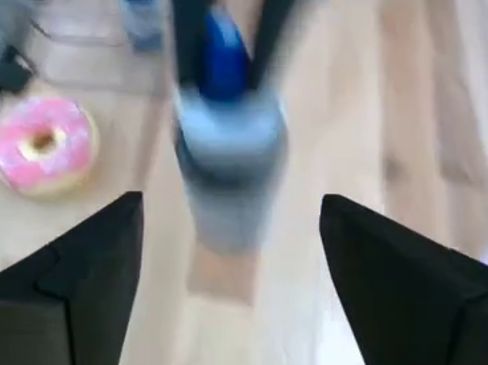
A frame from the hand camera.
If the blue cap located at (226, 56) and the pink donut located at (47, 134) are sorted by x with reverse=False, which ends up last, the pink donut or the blue cap located at (226, 56)? Format: JSON
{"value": "the blue cap"}
Scanning the photo from right to left, which object comes up first: the blue cap located at (226, 56) or the pink donut? Format: JSON
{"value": "the blue cap"}
If pixel rows were numbered from the bottom of the photo upward, which of the blue cap located at (226, 56) or the pink donut would sit on a higher-numbered row? Format: JSON
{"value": "the blue cap"}
